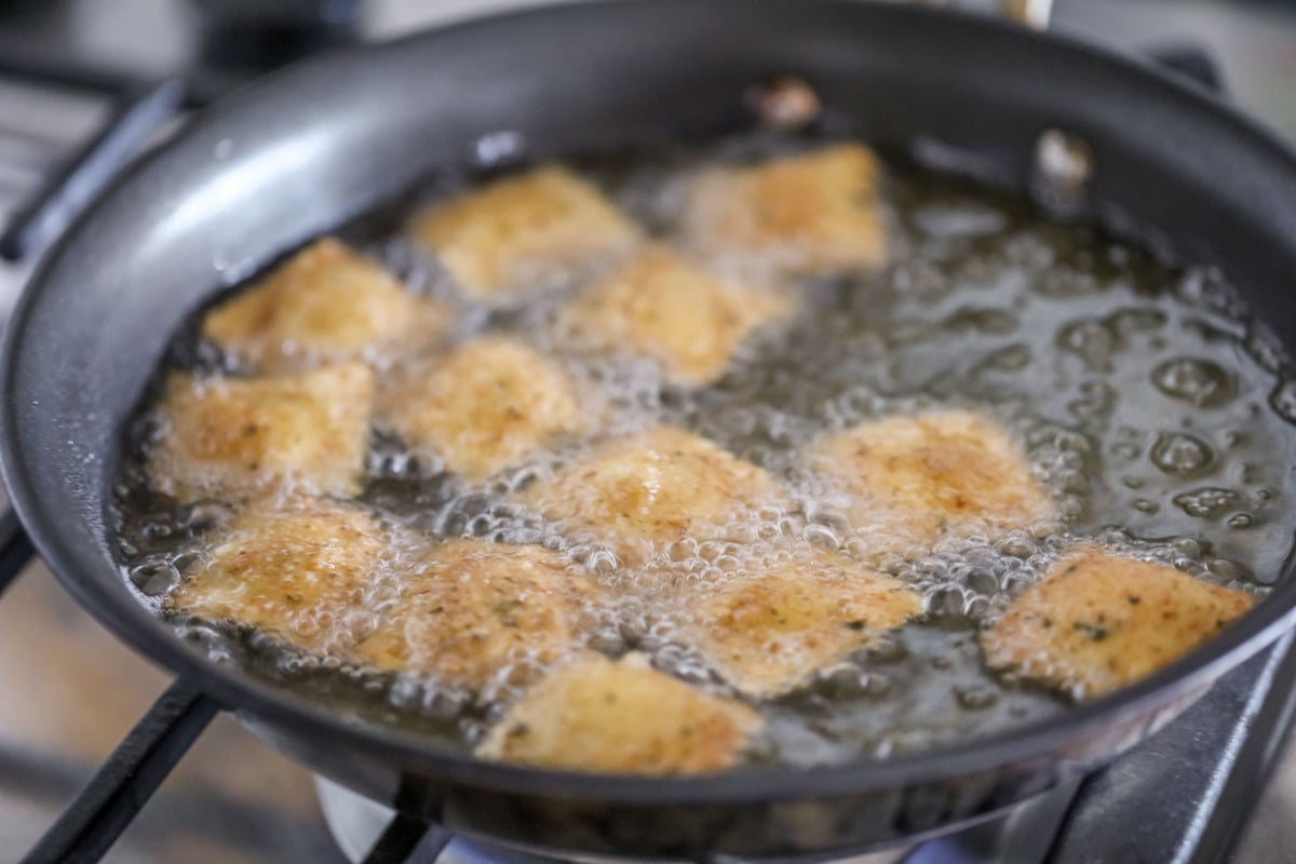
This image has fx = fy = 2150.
Q: Tell me the distance between the camera and the breaded ravioli @ (x=622, y=721). In cm, please. Number only.
A: 45.3
